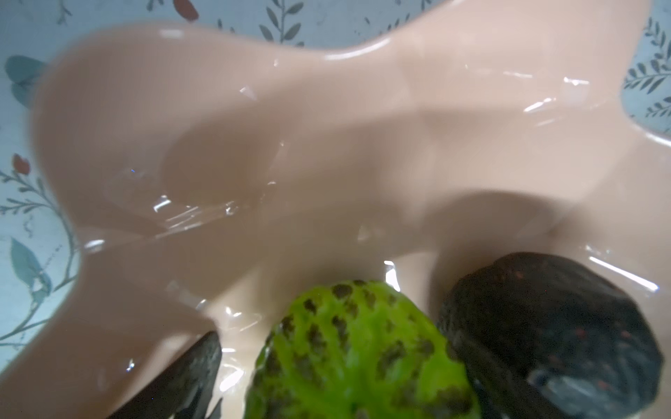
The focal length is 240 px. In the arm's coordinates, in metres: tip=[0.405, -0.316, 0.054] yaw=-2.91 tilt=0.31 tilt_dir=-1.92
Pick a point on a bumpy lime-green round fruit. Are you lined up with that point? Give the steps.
Bumpy lime-green round fruit: pixel (355, 356)
Going straight down, the gripper lands at: (324, 296)
Error right in the picture ~ 0.001 m
Error up in the picture ~ 0.017 m (measured parallel to the ground, though from here the point appears below the landing spot)
Picture right, in the arm's axes = (cos(yaw), sin(yaw)) = (cos(-2.91), sin(-2.91)) = (-0.973, -0.230)
Picture up, in the arm's axes = (-sin(yaw), cos(yaw)) = (0.230, -0.973)
Move = error right * picture right + error up * picture up = 0.001 * (-0.973, -0.230) + 0.017 * (0.230, -0.973) = (0.003, -0.017) m
Goal = tip + move = (0.405, -0.316) + (0.003, -0.017) = (0.408, -0.333) m
Length of the move = sqrt(0.003**2 + (-0.017)**2) = 0.017 m
Lined up (within 0.02 m)? 0.017 < 0.02, so yes
